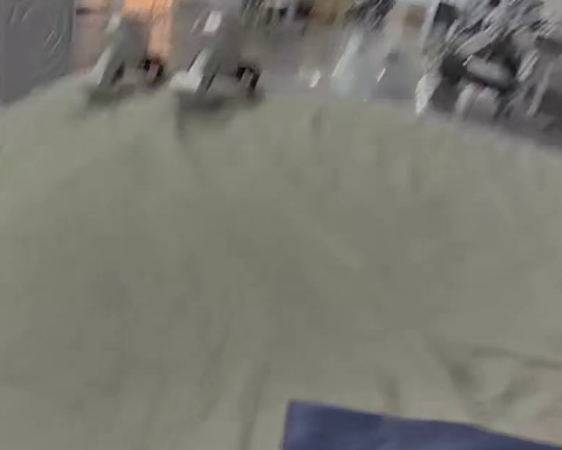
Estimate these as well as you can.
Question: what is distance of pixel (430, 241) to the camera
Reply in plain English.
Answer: It's roughly 42.7 cm from the lens.

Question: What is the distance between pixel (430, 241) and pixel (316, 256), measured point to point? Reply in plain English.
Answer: Straight line: 13.7 cm.

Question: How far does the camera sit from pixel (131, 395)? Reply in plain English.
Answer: Approximately 25.0 cm.

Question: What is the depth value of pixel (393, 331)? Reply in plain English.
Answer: Close to 30.7 cm.

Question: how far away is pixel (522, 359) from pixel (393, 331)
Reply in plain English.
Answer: About 11.7 cm.

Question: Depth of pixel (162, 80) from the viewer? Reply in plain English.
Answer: Estimated at 86.8 cm.

